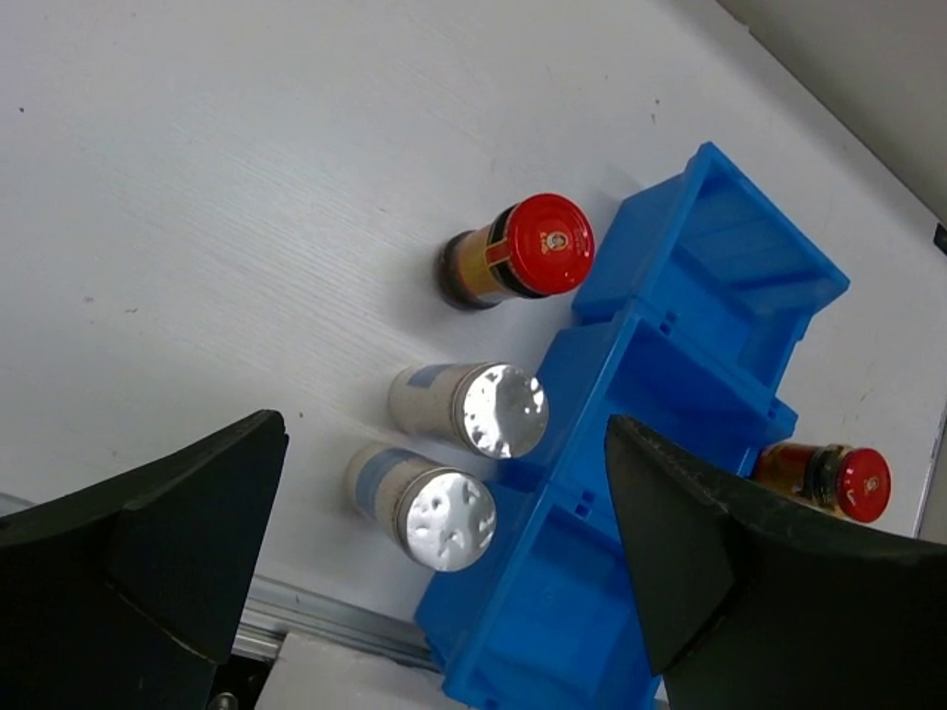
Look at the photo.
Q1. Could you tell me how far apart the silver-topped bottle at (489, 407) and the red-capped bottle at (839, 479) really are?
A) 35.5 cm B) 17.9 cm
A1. A)

